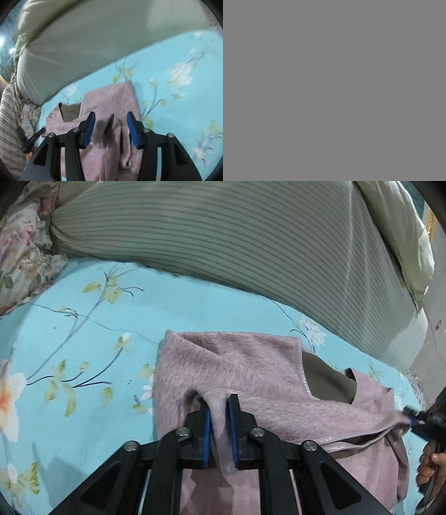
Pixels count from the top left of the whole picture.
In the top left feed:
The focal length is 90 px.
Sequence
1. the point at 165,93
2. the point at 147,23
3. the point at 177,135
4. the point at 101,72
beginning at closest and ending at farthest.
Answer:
1. the point at 177,135
2. the point at 165,93
3. the point at 147,23
4. the point at 101,72

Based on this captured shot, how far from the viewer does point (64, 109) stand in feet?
1.021

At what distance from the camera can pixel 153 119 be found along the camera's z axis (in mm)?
142

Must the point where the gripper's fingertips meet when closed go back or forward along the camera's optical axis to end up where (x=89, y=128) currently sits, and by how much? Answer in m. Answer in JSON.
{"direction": "back", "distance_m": 0.044}

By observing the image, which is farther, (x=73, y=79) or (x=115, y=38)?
(x=73, y=79)

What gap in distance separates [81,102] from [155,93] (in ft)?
0.733

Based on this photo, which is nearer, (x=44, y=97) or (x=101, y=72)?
(x=101, y=72)

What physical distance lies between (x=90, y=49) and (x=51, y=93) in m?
0.374

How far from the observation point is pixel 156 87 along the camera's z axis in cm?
16.9

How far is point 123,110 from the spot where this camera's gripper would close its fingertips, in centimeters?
5.7

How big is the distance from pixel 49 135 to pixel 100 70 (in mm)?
289

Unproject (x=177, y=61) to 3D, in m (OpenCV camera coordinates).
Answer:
(0.175, -0.077, 0.161)

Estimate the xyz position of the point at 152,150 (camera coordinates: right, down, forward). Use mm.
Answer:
(32, 47, 49)

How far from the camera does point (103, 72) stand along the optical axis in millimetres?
306

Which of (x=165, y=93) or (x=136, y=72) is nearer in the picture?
(x=165, y=93)

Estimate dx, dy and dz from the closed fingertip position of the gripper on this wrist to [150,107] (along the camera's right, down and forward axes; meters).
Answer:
(0.078, -0.003, 0.028)

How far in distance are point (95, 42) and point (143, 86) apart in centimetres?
20.3

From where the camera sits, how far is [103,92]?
233 mm

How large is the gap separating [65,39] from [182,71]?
0.357 meters

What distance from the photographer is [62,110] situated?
319mm

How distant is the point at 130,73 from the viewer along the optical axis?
0.232 metres

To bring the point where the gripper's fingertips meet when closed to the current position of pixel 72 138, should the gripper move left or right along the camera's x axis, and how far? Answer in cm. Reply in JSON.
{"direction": "left", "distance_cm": 3.6}

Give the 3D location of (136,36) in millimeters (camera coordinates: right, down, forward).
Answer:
(85, -181, 229)

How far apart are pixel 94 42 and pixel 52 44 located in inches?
6.58

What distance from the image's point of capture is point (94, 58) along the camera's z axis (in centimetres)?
29.6

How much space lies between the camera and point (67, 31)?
0.200m

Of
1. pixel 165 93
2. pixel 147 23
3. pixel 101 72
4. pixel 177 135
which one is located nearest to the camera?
pixel 177 135
